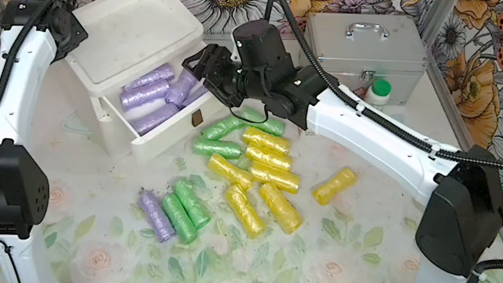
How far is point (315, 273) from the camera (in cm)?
83.7
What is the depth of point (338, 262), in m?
0.847
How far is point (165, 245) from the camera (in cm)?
86.7
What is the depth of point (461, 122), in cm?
111.6
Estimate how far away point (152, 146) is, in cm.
77.3
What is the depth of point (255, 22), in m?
0.661
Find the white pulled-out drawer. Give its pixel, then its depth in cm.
(107, 104), 81.6 cm
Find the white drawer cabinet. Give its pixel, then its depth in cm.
(119, 27), 93.3 cm
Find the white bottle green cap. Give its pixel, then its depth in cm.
(378, 94), 100.0 cm
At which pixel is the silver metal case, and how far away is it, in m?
(348, 45), 1.014 m
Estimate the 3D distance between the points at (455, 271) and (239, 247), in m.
0.447
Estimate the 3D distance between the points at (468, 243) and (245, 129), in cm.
58.6
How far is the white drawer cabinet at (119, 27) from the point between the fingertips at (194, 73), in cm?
21.7
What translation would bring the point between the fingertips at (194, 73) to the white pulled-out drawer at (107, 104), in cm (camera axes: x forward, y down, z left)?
-1.1, 5.8, 16.3
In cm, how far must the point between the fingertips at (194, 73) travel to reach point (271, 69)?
22.6
